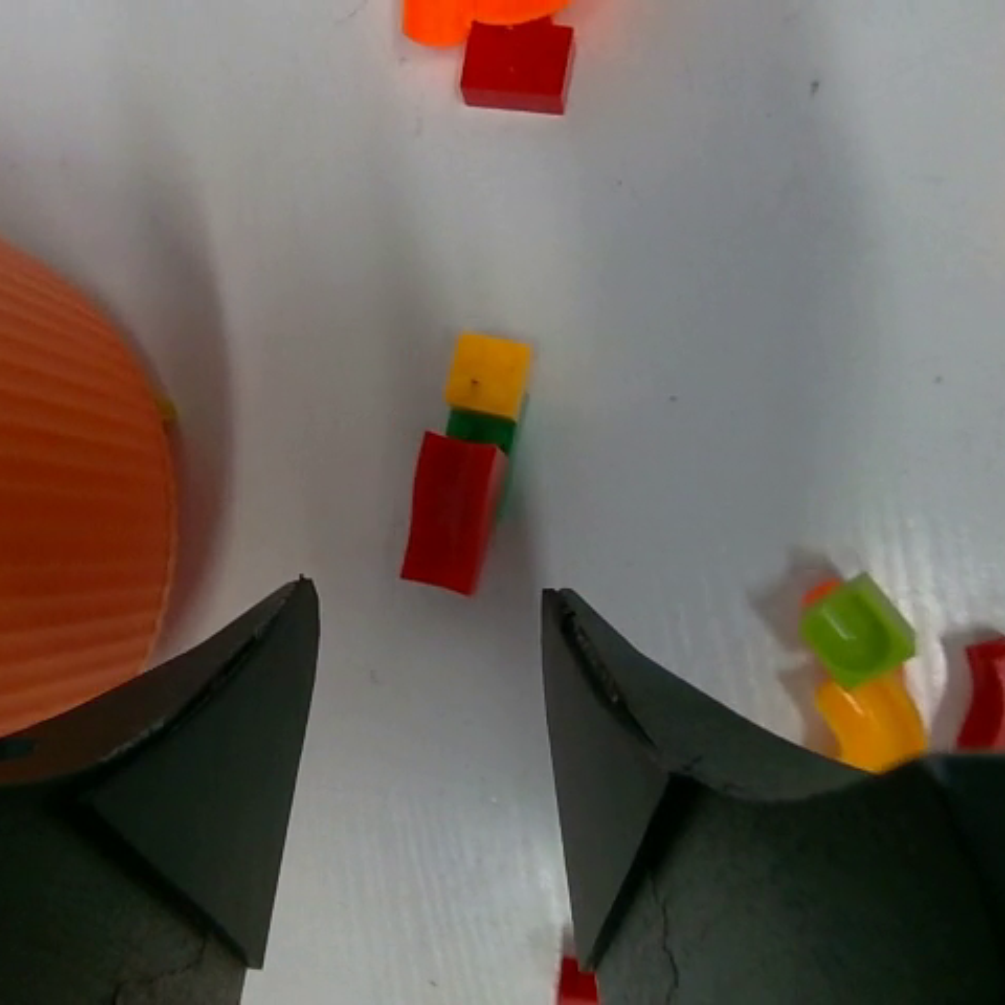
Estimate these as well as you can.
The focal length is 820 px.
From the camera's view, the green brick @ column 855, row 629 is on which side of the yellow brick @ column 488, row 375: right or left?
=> right
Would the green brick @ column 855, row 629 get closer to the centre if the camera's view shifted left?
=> no
